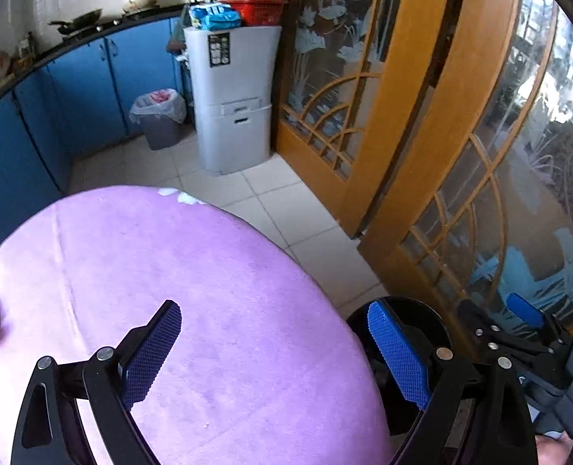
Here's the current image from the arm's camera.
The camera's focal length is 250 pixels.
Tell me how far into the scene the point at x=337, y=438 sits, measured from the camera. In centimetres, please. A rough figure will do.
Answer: Approximately 13 centimetres.
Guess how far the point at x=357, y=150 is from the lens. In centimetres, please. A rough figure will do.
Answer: Approximately 77 centimetres.
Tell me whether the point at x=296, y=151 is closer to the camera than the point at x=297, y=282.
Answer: No.
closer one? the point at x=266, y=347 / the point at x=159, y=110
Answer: The point at x=266, y=347.
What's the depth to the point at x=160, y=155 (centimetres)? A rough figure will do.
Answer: Approximately 119 centimetres.
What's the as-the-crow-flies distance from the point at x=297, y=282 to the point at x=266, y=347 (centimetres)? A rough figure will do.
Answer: Approximately 6 centimetres.
